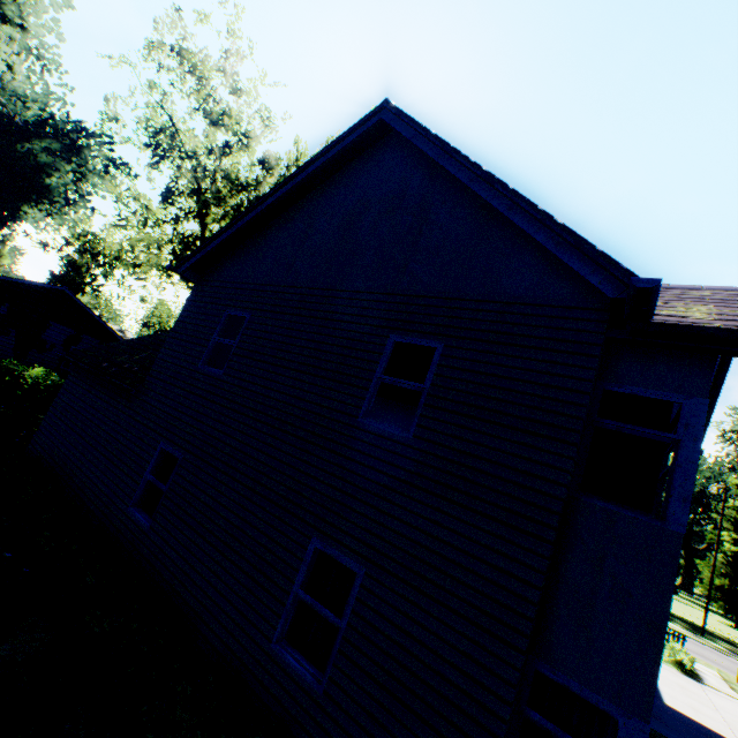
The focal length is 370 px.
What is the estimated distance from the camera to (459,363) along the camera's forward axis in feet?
18.3

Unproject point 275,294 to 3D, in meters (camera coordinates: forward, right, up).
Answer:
(8.56, -2.18, 1.73)

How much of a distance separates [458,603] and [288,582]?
2.64 metres

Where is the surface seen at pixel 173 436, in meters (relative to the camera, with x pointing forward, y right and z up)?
(8.47, -4.49, -1.55)

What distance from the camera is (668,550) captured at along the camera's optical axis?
4082 millimetres

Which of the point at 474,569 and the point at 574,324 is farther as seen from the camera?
the point at 574,324

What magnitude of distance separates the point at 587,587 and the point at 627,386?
8.28ft

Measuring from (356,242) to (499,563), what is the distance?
631 centimetres

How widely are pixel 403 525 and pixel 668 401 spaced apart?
3.86 metres

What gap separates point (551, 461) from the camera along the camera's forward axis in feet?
14.7

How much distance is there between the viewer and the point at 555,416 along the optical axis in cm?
465

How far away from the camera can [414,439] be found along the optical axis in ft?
18.0

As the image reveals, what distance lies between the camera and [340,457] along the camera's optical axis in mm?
6012

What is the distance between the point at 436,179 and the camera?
7.32 m

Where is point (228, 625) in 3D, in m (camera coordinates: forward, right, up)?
(5.88, -2.23, -4.08)

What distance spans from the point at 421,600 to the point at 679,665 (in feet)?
69.2

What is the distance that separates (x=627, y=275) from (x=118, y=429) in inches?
450

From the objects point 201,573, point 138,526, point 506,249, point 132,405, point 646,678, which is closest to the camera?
point 646,678

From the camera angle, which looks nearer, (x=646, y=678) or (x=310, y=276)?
(x=646, y=678)

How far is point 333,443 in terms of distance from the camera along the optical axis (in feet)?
20.3

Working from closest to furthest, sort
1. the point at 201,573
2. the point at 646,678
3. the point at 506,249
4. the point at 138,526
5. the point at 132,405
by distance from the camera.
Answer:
1. the point at 646,678
2. the point at 506,249
3. the point at 201,573
4. the point at 138,526
5. the point at 132,405

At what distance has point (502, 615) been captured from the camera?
4.16m

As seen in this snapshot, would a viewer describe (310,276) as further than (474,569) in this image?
Yes
